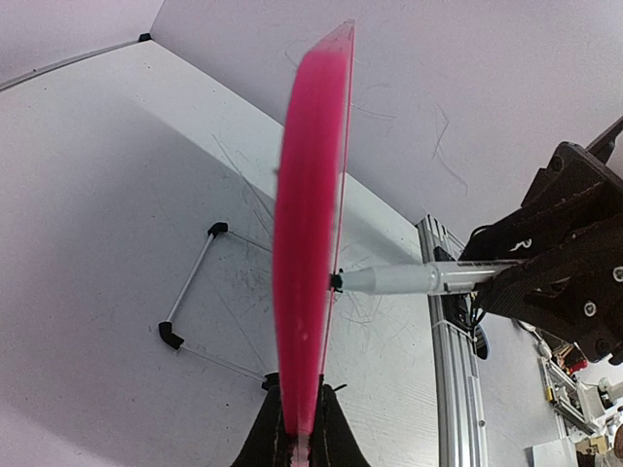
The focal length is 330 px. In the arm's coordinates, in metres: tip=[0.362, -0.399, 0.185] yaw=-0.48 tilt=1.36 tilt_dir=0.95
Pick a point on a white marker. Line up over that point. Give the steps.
White marker: at (438, 277)
Spot straight below the gripper: (170, 454)
Offset right in the picture ≈ 0.014 m
Offset up in the picture ≈ 0.019 m
Picture right, in the arm's axes = (cos(yaw), sin(yaw)) = (cos(-0.48), sin(-0.48)) = (0.887, -0.462)
Picture up, in the arm's axes = (-sin(yaw), cos(yaw)) = (0.462, 0.887)
Move = offset right × picture right + offset up × picture up = 0.014 × (0.887, -0.462) + 0.019 × (0.462, 0.887) = (0.021, 0.010) m
Goal = tip + move = (0.362, -0.399) + (0.021, 0.010) = (0.383, -0.389) m
Distance to move = √(0.021² + 0.010²) = 0.023 m
Lined up before the move (within 0.02 m)? 0.023 ≥ 0.02, so no
